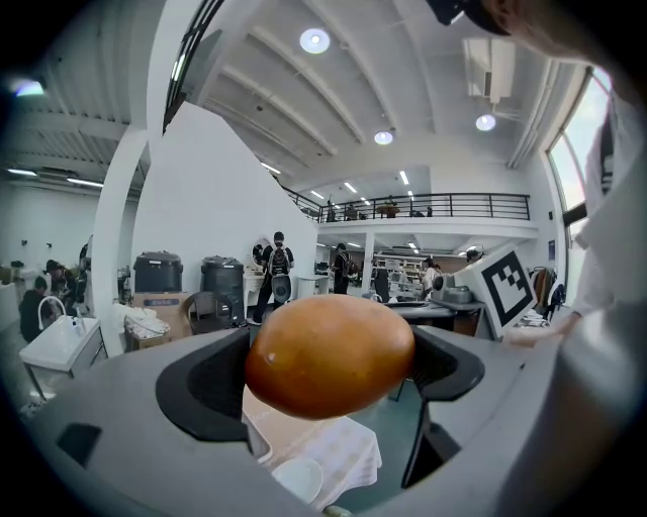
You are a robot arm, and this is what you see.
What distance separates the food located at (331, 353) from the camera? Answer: ~8.9 centimetres
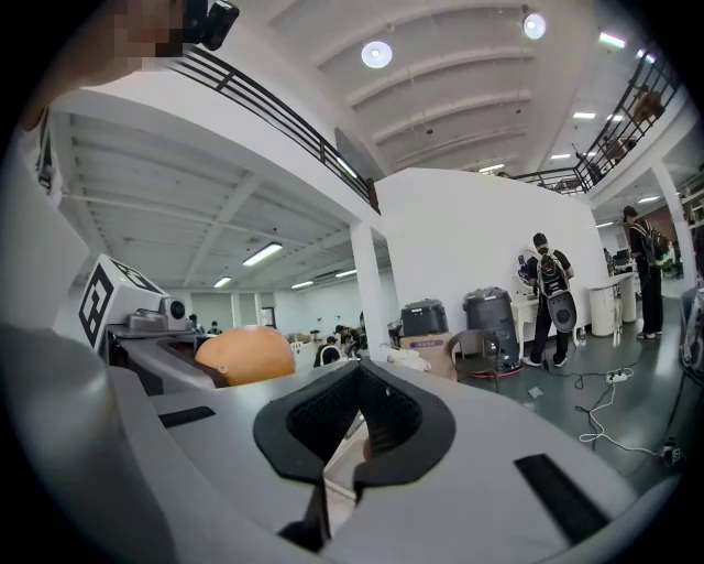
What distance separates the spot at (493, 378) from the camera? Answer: ~143.9 centimetres
